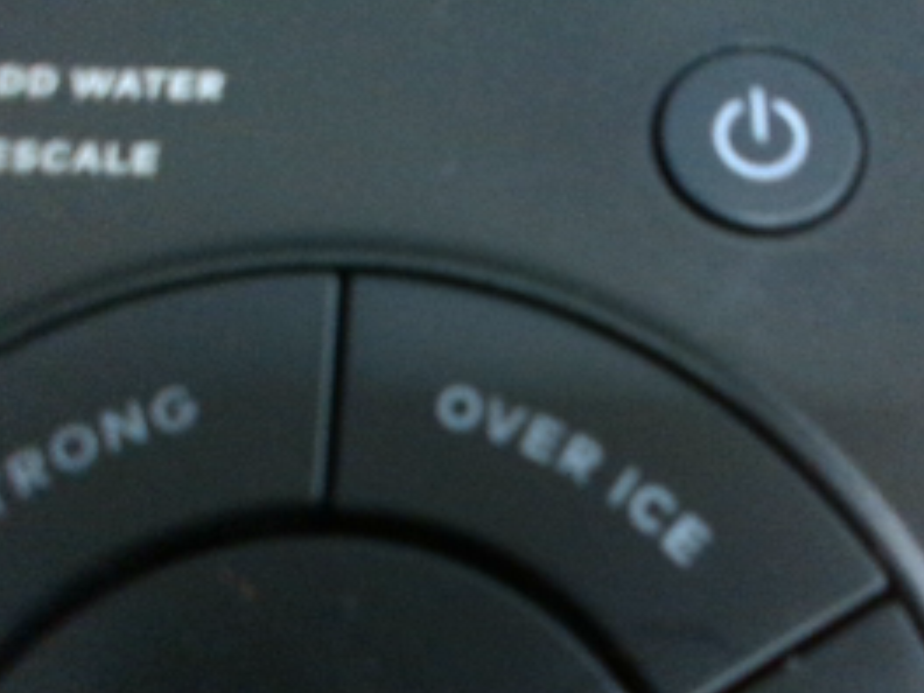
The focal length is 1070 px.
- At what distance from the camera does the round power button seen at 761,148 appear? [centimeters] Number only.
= 6.3
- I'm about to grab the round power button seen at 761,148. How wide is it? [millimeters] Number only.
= 12
